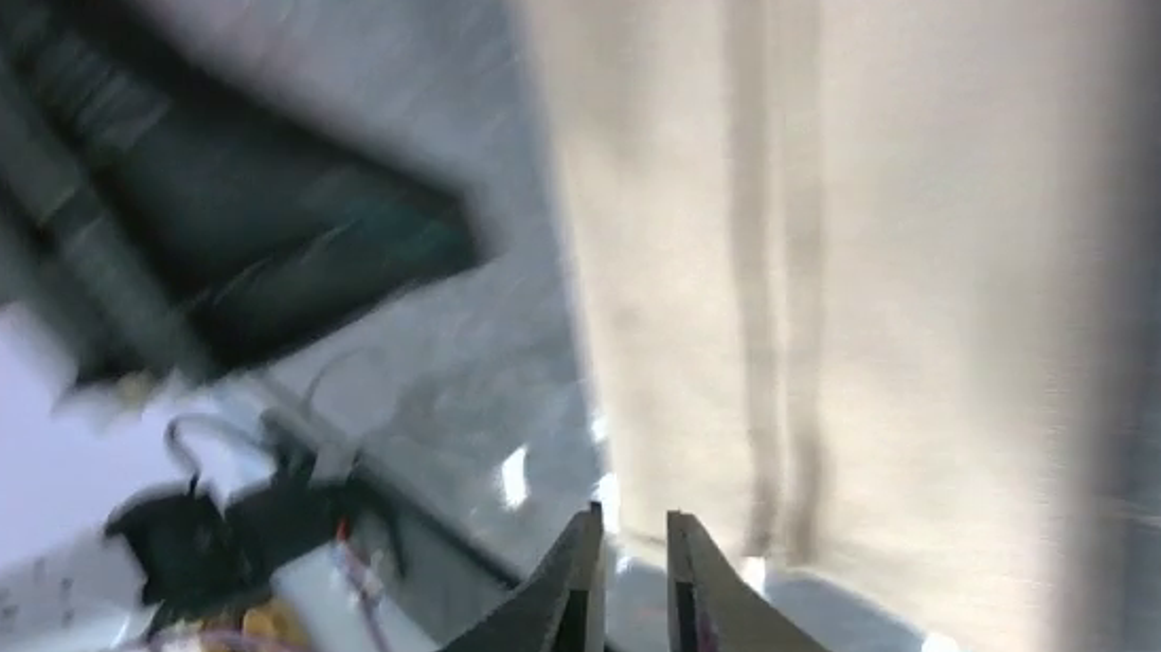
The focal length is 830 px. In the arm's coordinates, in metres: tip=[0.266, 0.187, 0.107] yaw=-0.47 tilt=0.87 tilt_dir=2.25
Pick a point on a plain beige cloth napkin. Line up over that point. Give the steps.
Plain beige cloth napkin: pixel (850, 132)
Spot straight below the gripper: (925, 358)
Error right in the picture ≈ -0.028 m
Error up in the picture ≈ 0.050 m
Picture right, in the arm's axes = (cos(yaw), sin(yaw)) = (cos(-0.47), sin(-0.47)) = (0.892, -0.453)
Picture up, in the arm's axes = (-sin(yaw), cos(yaw)) = (0.453, 0.892)
Move = error right × picture right + error up × picture up = -0.028 × (0.892, -0.453) + 0.050 × (0.453, 0.892) = (-0.002, 0.057) m
New position = tip + move = (0.266, 0.187) + (-0.002, 0.057) = (0.264, 0.244) m
Distance to move = √((-0.002)² + 0.057²) = 0.057 m
Lined up before the move (within 0.02 m)? 0.057 ≥ 0.02, so no
